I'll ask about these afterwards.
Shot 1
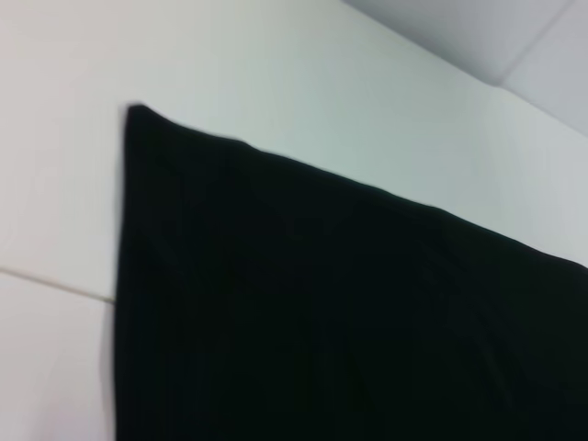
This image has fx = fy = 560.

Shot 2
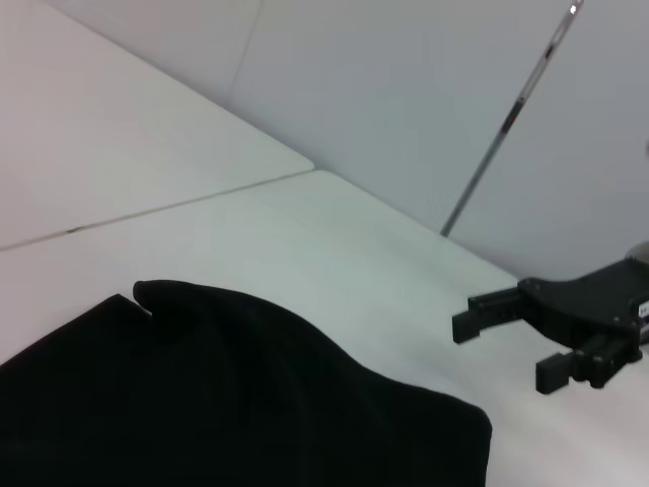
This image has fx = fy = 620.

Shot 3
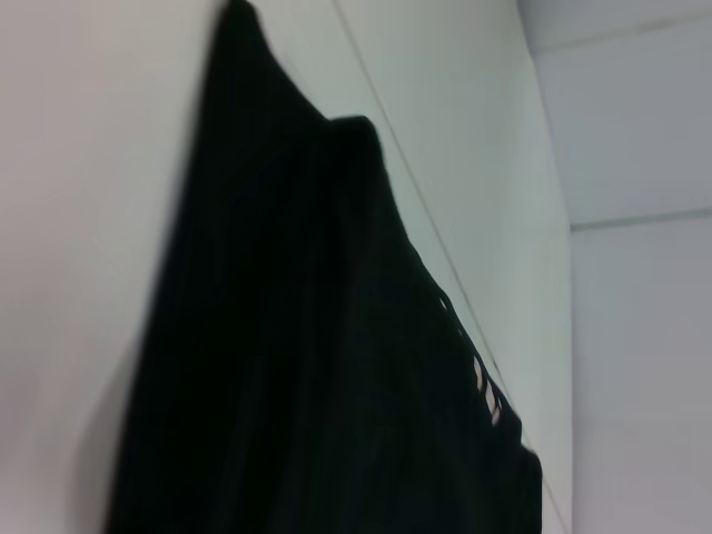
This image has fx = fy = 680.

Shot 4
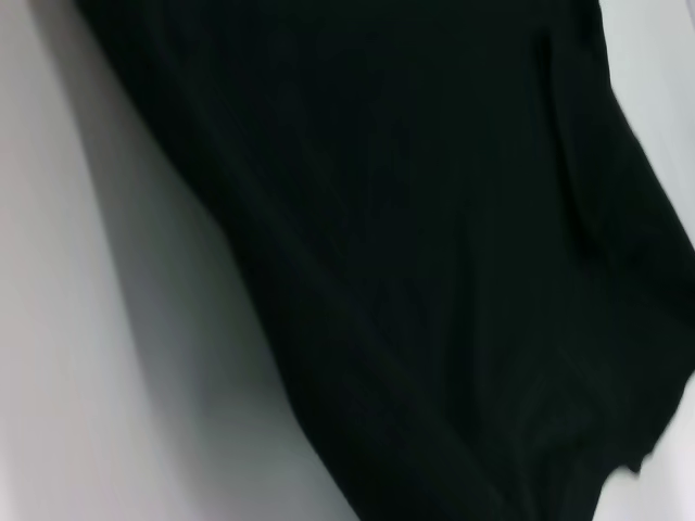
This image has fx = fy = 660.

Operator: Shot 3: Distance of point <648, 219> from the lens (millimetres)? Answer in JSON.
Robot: {"answer_mm": 1212}
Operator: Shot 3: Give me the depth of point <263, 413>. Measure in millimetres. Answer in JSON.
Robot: {"answer_mm": 256}
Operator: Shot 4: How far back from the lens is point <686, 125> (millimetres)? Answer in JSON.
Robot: {"answer_mm": 688}
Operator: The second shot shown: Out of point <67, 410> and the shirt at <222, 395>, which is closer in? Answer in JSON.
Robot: {"answer": "point <67, 410>"}
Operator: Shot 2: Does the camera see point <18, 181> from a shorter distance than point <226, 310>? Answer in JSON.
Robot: {"answer": false}
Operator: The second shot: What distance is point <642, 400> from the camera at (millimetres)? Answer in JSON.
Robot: {"answer_mm": 622}
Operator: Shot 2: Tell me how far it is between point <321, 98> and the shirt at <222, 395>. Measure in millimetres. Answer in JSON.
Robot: {"answer_mm": 572}
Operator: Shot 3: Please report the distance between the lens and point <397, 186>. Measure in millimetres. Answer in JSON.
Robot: {"answer_mm": 436}
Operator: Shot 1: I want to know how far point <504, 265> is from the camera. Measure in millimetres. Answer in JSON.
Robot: {"answer_mm": 483}
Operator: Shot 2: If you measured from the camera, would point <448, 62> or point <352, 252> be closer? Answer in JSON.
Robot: {"answer": "point <352, 252>"}
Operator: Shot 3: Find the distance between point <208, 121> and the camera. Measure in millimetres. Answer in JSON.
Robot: {"answer_mm": 252}
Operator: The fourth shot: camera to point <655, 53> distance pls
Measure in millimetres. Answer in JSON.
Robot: {"answer_mm": 667}
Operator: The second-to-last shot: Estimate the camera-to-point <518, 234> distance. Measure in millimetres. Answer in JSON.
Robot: {"answer_mm": 803}
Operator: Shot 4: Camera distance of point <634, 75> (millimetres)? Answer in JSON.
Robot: {"answer_mm": 601}
